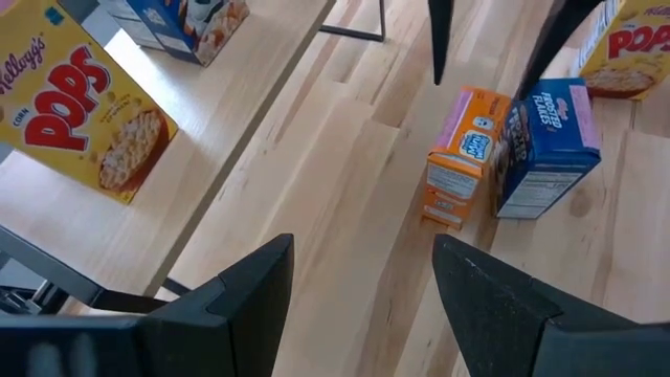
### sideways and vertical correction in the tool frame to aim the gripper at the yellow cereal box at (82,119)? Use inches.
left 6.3 inches, up 1.1 inches

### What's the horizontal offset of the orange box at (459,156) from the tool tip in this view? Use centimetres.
right 7.5 centimetres

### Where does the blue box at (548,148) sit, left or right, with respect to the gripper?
right

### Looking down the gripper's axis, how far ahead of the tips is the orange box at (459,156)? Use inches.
about 5.3 inches

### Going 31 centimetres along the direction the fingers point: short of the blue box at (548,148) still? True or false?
false

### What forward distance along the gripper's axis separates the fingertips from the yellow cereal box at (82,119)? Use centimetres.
about 10.3 centimetres

